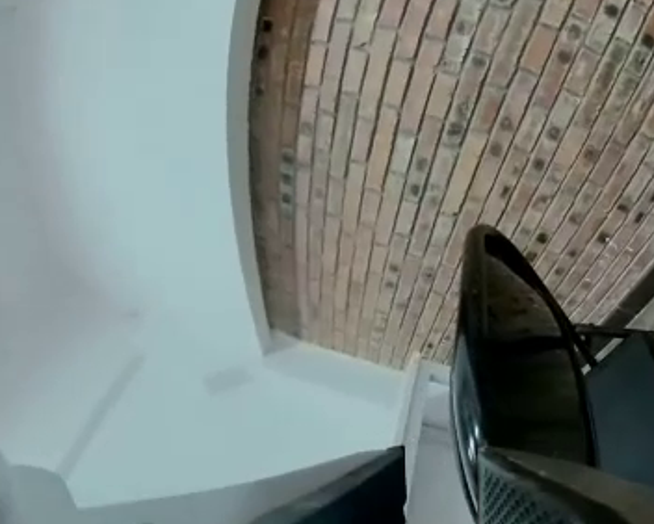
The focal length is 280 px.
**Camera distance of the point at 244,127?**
Estimated at 83.9 cm.

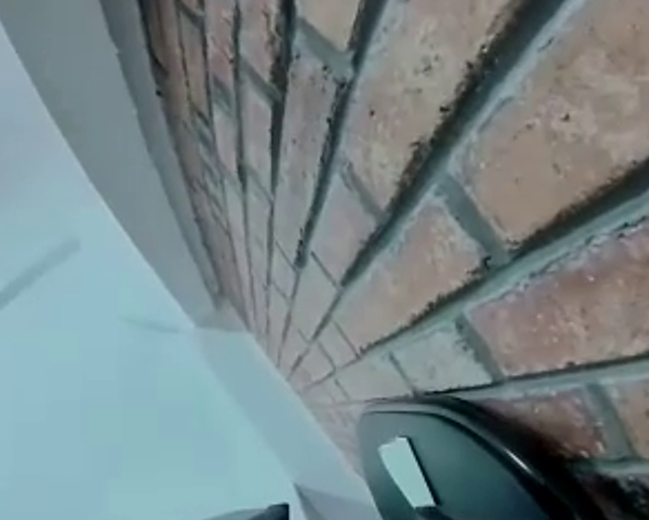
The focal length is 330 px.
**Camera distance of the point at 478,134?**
Estimated at 12.0 cm.

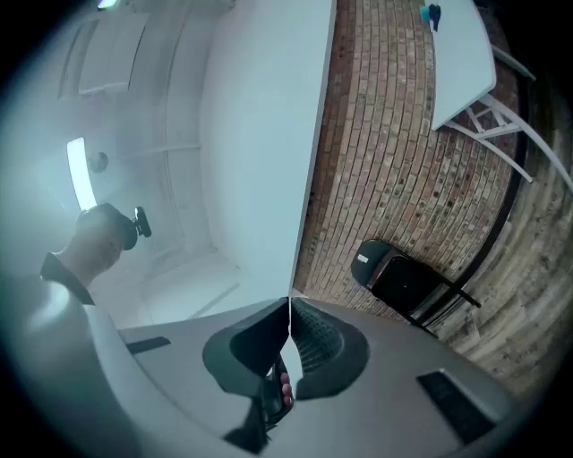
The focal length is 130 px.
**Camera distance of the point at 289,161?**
Estimated at 87.9 cm.

